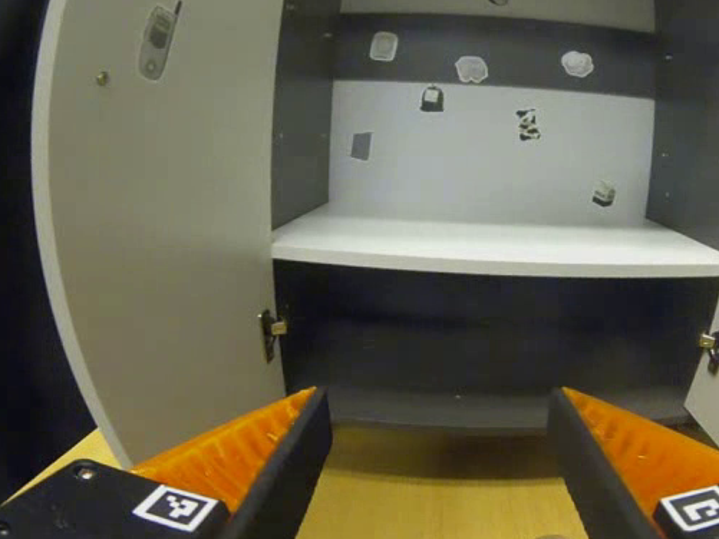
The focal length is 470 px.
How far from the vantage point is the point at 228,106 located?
307 mm

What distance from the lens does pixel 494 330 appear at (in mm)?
637

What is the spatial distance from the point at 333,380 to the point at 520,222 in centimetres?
33.1

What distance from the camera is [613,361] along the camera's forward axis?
0.522 m

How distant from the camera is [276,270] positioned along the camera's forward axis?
1.476ft

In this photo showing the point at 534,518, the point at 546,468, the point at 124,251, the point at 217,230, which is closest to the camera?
the point at 124,251

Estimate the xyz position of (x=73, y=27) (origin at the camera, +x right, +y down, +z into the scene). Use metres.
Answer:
(-0.138, -0.112, 0.151)

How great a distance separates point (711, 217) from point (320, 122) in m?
0.510

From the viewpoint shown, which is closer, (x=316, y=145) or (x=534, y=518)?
(x=534, y=518)

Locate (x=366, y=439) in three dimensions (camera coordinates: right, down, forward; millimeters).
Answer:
(1, 260, 580)

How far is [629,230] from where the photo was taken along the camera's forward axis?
1.687 feet

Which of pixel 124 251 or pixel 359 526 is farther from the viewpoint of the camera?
pixel 359 526

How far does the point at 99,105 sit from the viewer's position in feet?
0.605

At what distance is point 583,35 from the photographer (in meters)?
0.523

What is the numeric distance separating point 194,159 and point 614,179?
58.3 cm

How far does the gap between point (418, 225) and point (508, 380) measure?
23.9 centimetres

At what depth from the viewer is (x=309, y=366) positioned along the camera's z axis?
21.63 inches

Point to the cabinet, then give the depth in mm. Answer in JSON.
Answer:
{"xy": [503, 105], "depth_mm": 583}
